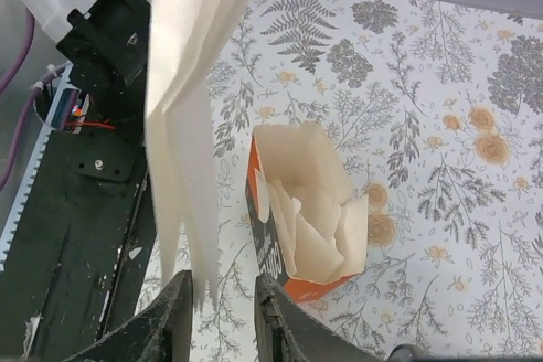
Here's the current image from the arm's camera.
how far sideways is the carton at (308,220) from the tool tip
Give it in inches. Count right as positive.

+2.8

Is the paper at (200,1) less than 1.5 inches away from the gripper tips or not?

no

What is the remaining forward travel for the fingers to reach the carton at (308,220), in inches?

6.1

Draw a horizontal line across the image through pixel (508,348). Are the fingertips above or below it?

above

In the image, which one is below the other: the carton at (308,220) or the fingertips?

the fingertips

